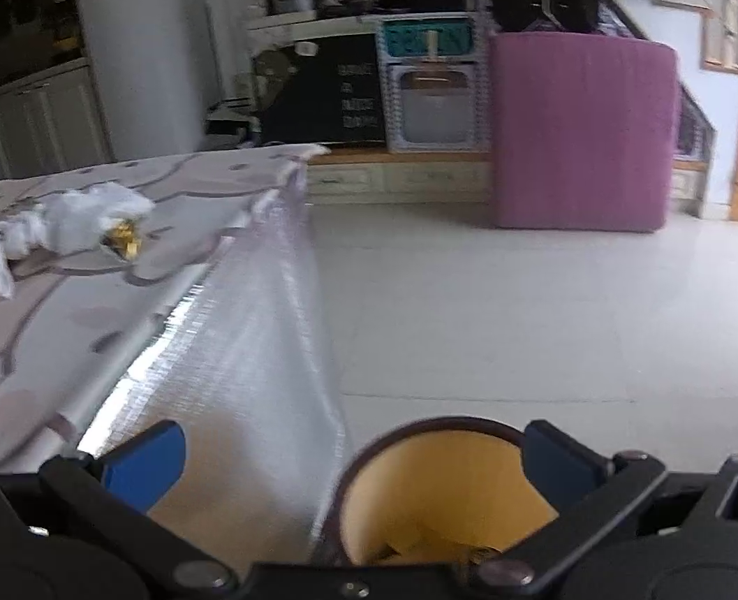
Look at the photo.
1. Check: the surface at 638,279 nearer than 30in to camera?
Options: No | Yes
No
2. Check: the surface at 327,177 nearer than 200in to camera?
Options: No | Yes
Yes
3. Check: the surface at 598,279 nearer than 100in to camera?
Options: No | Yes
Yes
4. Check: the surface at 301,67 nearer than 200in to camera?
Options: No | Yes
Yes
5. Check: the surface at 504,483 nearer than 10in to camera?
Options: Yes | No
No
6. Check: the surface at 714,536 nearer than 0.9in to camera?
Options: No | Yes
No
